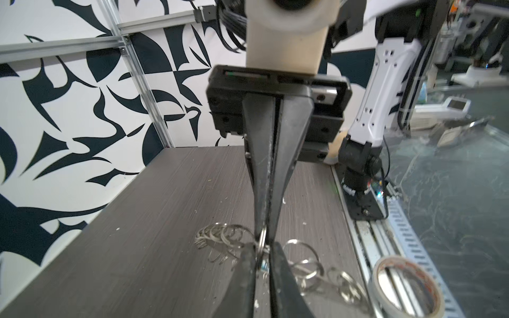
Moving forward 30 centimetres along where it's aimed, does the hand stay short of the tape roll at <389, 262>? True or false?
false

Aligning with the tape roll at <389, 262>. Lateral correction? Vertical correction?
right: 23.7 centimetres, then down: 22.6 centimetres

